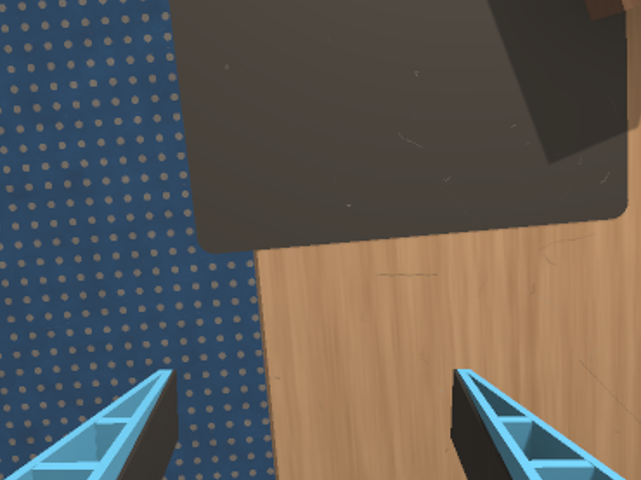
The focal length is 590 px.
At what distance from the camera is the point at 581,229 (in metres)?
0.280

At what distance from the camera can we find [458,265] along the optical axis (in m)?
0.283

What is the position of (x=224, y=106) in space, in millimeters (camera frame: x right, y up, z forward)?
(-44, 61, 264)

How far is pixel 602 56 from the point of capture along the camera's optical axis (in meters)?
0.261

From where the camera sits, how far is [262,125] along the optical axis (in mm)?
266

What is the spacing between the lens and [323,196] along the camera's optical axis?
274 mm

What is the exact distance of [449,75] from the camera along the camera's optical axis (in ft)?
0.860

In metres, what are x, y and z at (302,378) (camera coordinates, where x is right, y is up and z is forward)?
(-0.009, -0.067, 0.295)

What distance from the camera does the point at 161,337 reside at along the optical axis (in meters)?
1.036

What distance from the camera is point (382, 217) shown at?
0.277 metres

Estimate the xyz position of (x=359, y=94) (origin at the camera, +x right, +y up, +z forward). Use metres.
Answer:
(0.018, 0.067, 0.263)

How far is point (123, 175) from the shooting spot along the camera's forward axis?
0.970m
